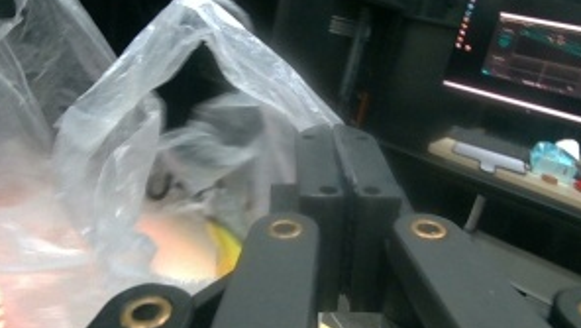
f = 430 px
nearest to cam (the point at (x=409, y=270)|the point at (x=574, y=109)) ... The point at (x=409, y=270)
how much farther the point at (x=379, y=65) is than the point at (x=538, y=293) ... 56 cm
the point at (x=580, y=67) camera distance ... 131 cm
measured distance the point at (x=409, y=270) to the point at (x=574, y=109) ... 156 cm
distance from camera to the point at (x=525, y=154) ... 131 cm
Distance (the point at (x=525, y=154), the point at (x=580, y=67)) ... 33 cm
